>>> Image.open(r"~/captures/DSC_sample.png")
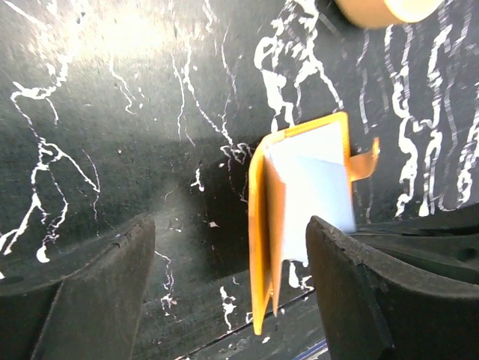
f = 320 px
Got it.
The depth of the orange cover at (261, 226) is 0.193 m.
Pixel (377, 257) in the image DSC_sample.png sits 0.095 m from the camera.
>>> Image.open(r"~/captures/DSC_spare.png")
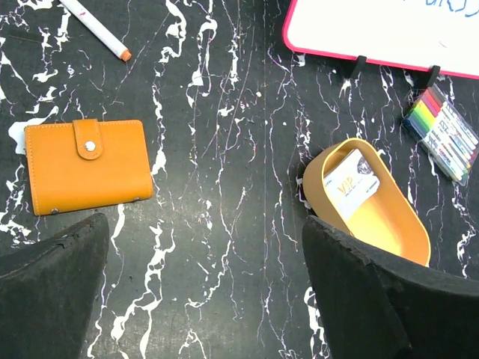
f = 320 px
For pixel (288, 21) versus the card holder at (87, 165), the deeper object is pixel (288, 21).
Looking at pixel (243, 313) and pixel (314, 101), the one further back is pixel (314, 101).
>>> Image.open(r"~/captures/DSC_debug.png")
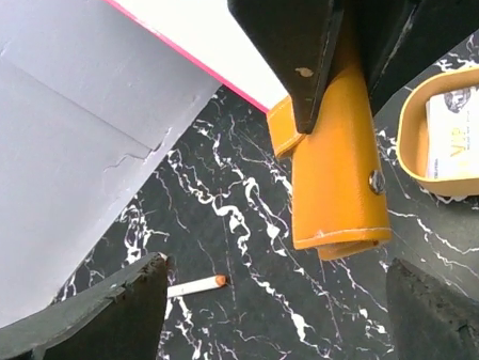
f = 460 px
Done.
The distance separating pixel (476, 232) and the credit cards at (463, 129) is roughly 0.086 m.
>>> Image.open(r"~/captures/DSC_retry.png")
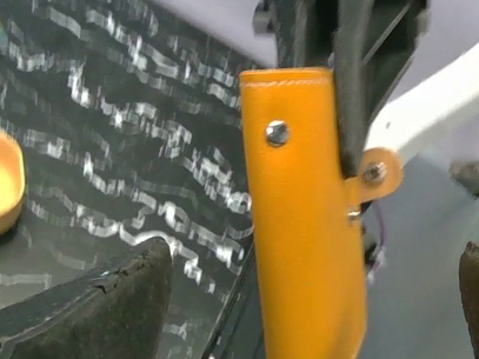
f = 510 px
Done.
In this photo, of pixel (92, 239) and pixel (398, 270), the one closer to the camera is pixel (92, 239).
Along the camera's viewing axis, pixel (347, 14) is 0.164 m out.
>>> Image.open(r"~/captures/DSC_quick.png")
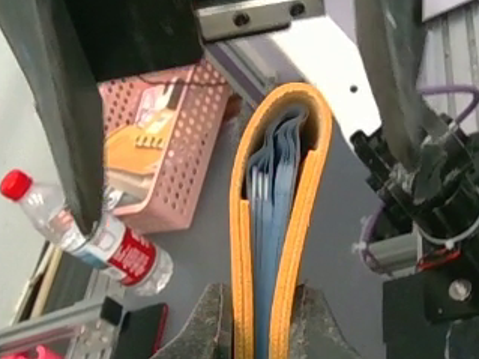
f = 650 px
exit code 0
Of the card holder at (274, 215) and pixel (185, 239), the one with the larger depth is pixel (185, 239).
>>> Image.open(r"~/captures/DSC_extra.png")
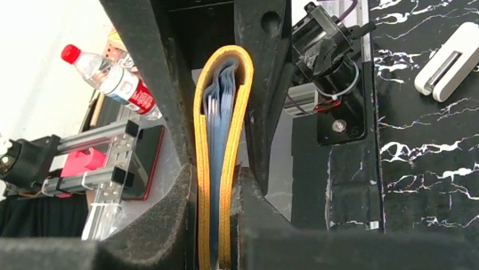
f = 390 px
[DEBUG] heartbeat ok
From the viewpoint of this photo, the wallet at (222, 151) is 0.124 m away.
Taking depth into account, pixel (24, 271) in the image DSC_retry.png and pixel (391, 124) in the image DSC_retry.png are 0.375 m apart.
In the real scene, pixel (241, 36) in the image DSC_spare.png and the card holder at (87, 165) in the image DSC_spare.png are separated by 0.251 m, point to point.
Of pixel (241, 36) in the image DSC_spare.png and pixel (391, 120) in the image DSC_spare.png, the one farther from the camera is pixel (391, 120) in the image DSC_spare.png.
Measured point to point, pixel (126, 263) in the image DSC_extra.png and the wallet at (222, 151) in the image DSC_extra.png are 0.082 m apart.
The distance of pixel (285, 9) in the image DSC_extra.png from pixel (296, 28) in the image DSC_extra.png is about 0.333 m.
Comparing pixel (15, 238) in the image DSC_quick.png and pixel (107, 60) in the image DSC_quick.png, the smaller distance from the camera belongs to pixel (107, 60) in the image DSC_quick.png.
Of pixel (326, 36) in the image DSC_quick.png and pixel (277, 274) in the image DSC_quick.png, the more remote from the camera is pixel (326, 36) in the image DSC_quick.png.
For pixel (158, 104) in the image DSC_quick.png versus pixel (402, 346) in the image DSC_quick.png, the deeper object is pixel (158, 104) in the image DSC_quick.png.
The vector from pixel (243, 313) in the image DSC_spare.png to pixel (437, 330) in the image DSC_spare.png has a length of 0.302 m.
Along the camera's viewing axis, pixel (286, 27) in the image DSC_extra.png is 0.160 m out.
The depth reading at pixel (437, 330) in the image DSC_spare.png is 0.064 m.
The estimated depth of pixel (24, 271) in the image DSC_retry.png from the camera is 0.497 m.
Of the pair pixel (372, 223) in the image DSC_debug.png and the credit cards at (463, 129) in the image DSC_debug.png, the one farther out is the credit cards at (463, 129) in the image DSC_debug.png.
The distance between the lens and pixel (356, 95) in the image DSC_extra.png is 0.545 m.
